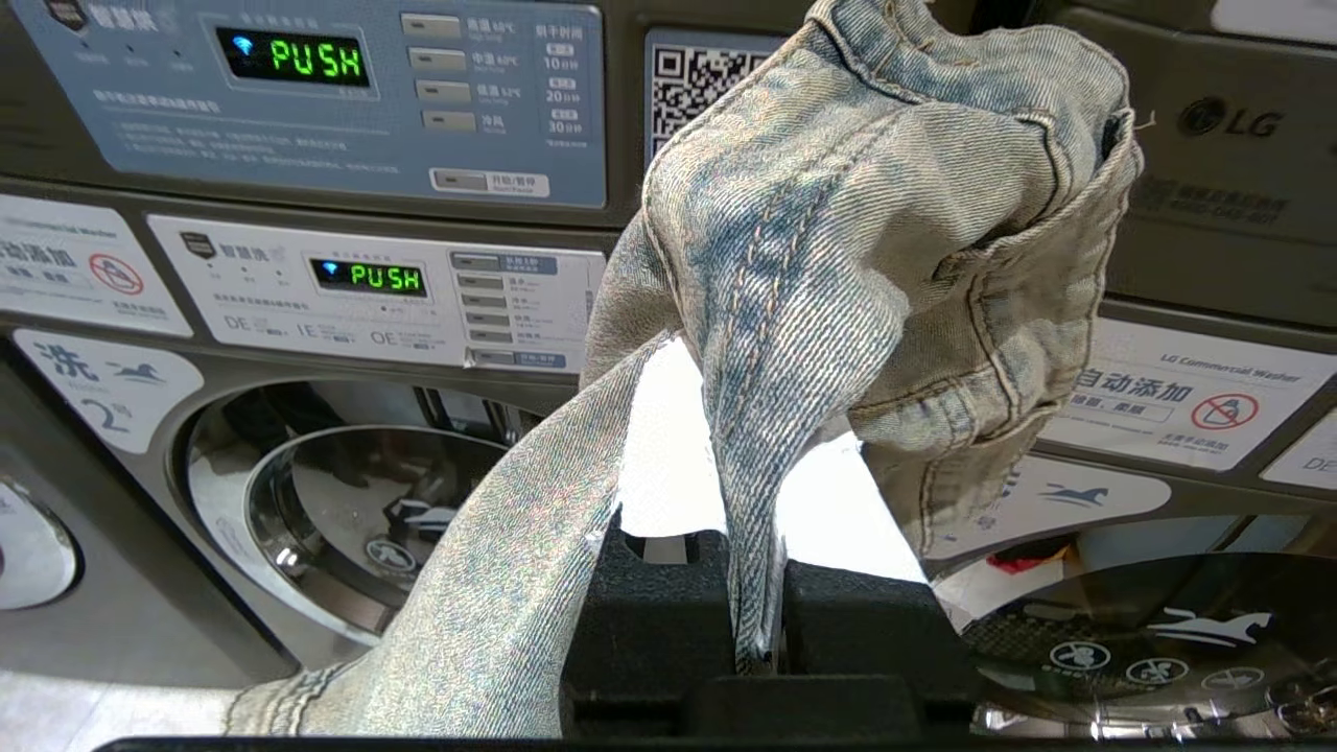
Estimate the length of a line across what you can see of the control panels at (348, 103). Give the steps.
Real size ~ 28.1 cm
Opposite edges: (71, 103), (603, 103)
Apparent size = 603 - 71 = 532 px
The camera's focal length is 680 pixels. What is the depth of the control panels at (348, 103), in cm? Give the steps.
Depth = focal length * real size / apparent size = 680 * 28.1 / 532 = 35.9 cm
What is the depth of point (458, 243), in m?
0.397
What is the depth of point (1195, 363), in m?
0.386
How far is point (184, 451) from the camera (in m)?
0.598
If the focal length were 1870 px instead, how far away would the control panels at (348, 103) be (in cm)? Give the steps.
Depth = focal length * real size / apparent size = 1870 * 28.1 / 532 = 98.8 cm
